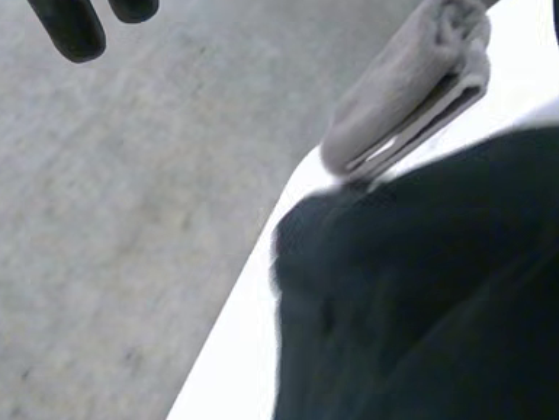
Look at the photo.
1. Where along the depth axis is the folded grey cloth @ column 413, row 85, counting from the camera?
approximately 56.3 cm
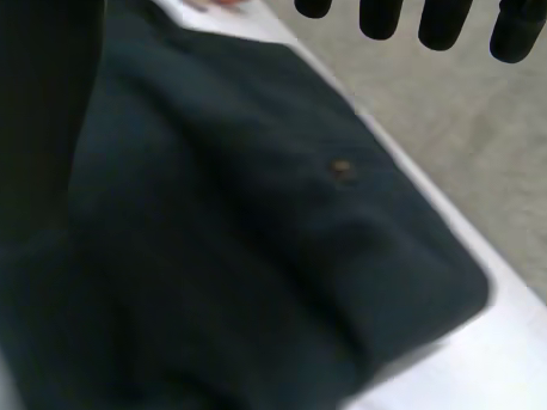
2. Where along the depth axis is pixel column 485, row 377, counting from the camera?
approximately 32.6 cm
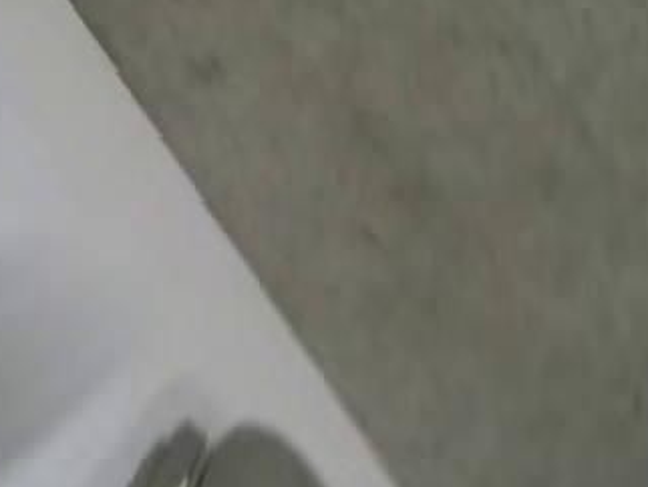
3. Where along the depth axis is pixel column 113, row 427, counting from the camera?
approximately 42.9 cm
